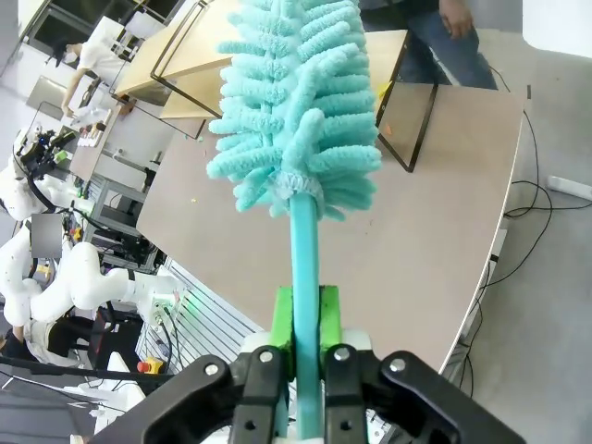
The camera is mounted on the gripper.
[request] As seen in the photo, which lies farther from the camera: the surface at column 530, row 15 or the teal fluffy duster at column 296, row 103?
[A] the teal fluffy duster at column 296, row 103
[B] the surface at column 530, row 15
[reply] B
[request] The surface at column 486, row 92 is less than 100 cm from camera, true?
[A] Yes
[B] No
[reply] A
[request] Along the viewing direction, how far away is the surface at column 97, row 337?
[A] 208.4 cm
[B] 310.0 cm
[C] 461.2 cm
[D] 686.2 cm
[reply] A
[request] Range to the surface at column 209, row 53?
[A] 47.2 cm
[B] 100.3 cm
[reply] A
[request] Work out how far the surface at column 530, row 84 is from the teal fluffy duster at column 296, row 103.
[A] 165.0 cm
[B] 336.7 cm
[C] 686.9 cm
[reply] A
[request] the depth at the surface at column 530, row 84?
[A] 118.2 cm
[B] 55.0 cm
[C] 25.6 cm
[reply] A
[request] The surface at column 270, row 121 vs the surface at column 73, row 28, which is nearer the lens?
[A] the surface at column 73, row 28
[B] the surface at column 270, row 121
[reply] B
